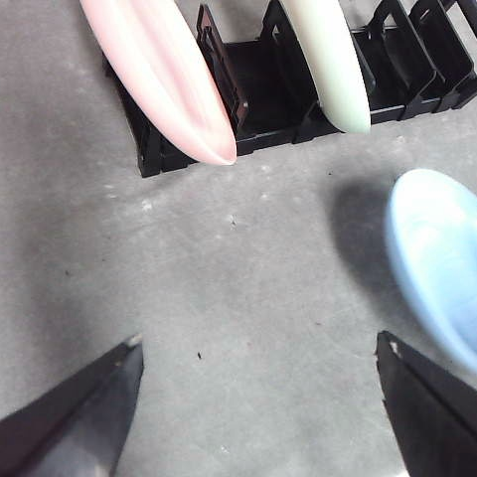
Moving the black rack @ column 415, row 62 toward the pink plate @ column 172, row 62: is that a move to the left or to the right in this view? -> left
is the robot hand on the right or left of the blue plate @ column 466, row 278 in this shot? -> left
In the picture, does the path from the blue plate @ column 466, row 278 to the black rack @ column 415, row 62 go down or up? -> up
